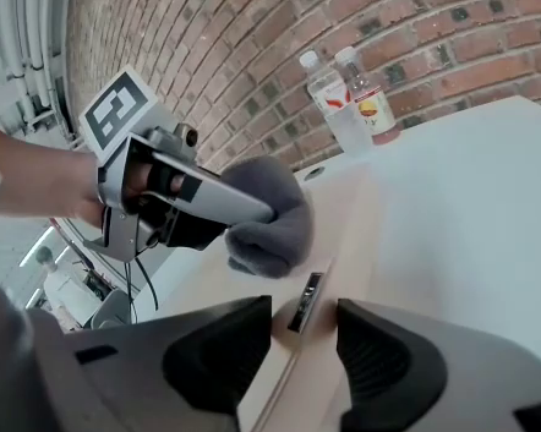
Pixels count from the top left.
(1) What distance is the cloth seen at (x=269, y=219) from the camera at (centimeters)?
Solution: about 15.2 centimeters
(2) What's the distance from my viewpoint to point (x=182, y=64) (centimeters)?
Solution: about 48.1 centimeters
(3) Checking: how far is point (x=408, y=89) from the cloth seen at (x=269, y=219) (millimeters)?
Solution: about 394 millimeters
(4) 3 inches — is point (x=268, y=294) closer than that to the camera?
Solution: no
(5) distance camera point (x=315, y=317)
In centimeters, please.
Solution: about 9.7 centimeters
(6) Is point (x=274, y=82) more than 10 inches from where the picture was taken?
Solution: yes
